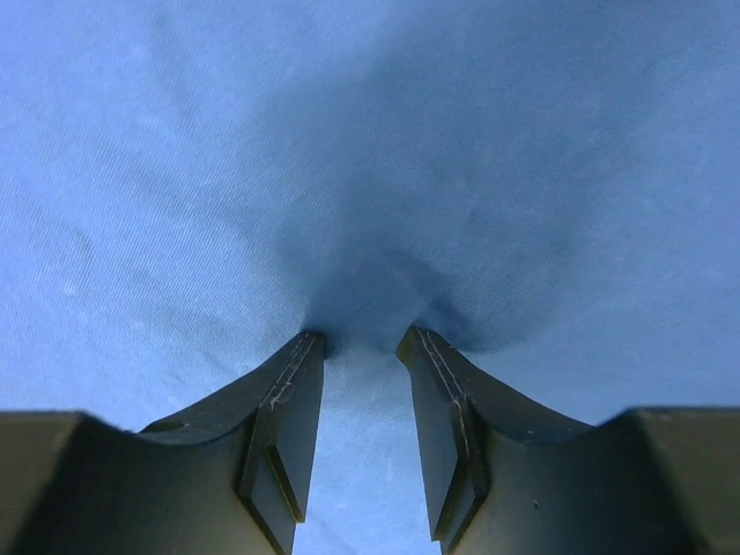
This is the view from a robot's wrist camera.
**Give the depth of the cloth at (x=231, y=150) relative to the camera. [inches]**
4.5 inches

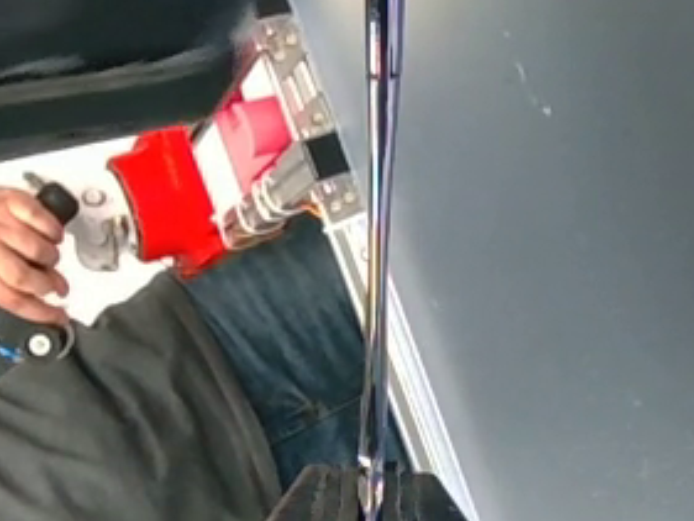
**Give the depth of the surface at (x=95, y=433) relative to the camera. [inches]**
37.2 inches

